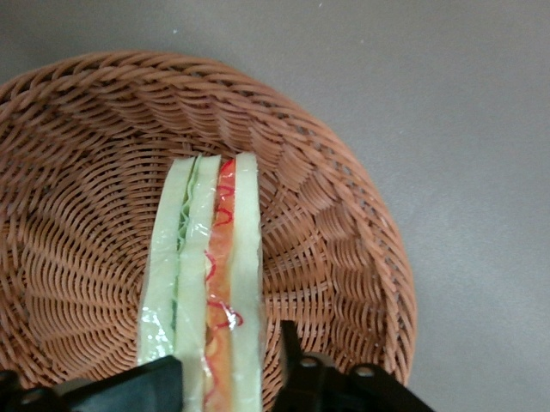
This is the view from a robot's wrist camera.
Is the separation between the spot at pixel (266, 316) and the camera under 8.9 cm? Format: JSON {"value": false}
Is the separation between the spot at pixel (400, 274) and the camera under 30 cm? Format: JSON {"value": true}
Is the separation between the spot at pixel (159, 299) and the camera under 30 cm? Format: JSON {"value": true}
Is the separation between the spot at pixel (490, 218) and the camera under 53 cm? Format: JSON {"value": true}
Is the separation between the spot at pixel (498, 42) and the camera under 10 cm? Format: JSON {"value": false}
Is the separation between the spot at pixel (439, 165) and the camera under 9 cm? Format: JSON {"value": false}
